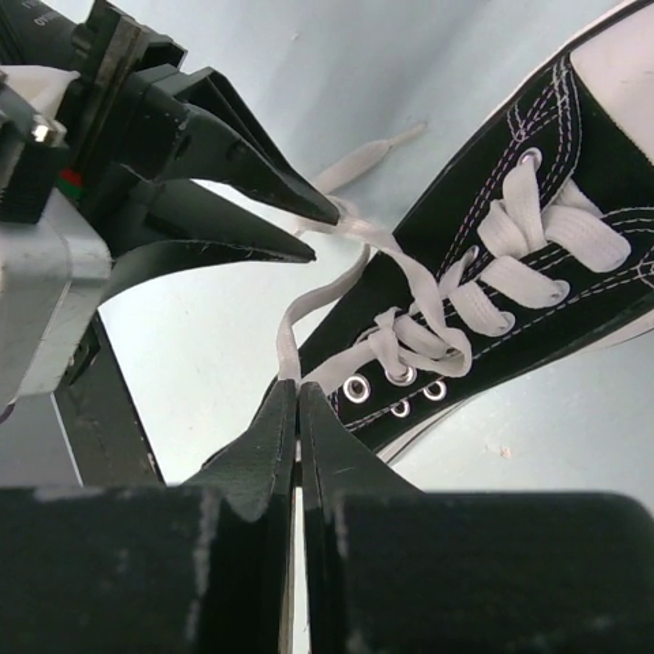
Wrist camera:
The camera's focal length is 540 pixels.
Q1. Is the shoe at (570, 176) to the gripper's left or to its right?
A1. right

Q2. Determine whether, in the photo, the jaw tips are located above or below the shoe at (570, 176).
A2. below

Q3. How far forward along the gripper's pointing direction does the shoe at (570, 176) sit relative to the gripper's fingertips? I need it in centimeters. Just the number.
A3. 5

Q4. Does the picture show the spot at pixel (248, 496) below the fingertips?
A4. yes

